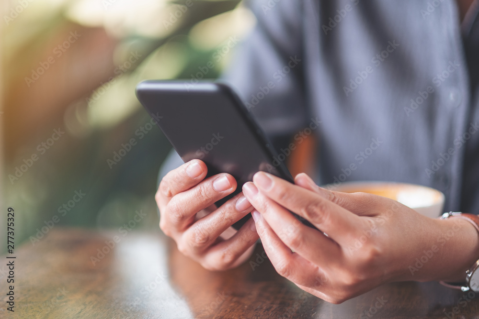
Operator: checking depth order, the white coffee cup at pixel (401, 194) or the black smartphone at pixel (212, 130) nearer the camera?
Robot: black smartphone
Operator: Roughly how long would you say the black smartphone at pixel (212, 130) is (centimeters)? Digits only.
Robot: 13.4
